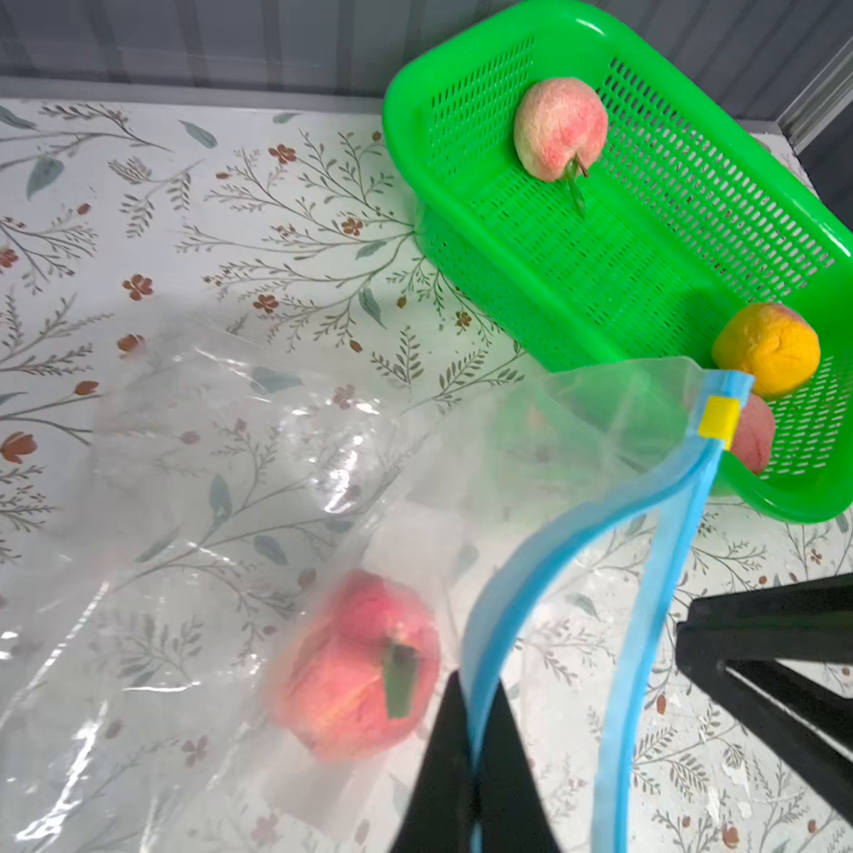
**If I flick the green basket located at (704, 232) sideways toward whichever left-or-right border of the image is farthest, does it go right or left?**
Left

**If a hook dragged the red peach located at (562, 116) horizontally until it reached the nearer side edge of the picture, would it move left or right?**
Right

